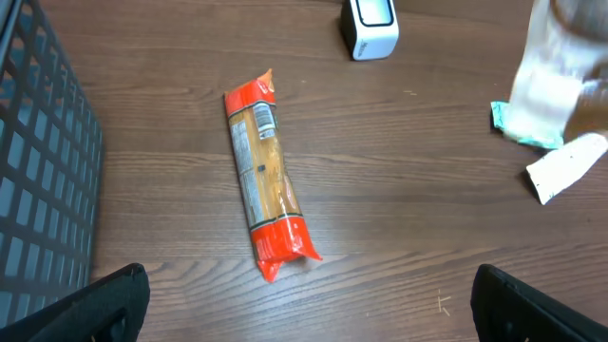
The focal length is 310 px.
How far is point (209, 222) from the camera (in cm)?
43.2
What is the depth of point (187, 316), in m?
0.382
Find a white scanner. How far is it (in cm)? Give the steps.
Pixel: (370, 28)
Opposite edges: (342, 30), (398, 30)
Size in the image = 398 − 342 = 56 px
Real size ≈ 10.8 cm
Depth = focal length × real size / size in the image = 310 × 10.8 / 56 = 59.8 cm
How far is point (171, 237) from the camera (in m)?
0.415
